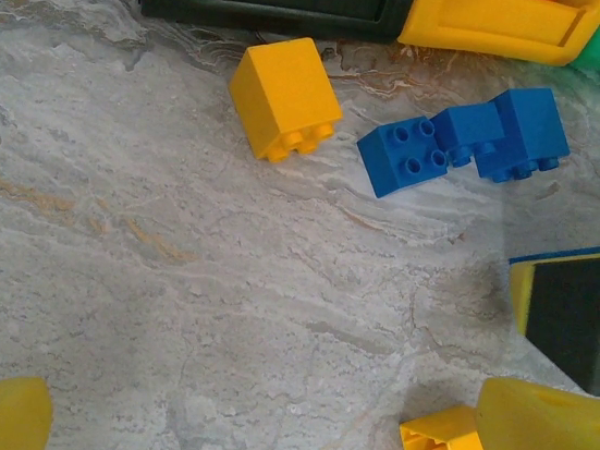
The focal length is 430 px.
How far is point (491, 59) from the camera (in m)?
0.265
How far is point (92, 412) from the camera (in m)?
0.160
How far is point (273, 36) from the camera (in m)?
0.216
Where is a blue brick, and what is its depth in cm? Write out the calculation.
Position in the image: (402, 156)
Endpoints: (366, 166), (436, 142)
Size in the image = sqrt((436 - 366)^2 + (166 - 142)^2) = 74 px
Actual size ≈ 3.6 cm
Distance = focal length * actual size / size in the image = 430 * 3.6 / 74 = 20.9 cm
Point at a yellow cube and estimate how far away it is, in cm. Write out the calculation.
Position in the image: (284, 98)
Endpoints: (263, 44), (306, 153)
Size in the image = sqrt((306 - 263)^2 + (153 - 44)^2) = 117 px
Actual size ≈ 5.1 cm
Distance = focal length * actual size / size in the image = 430 * 5.1 / 117 = 18.7 cm
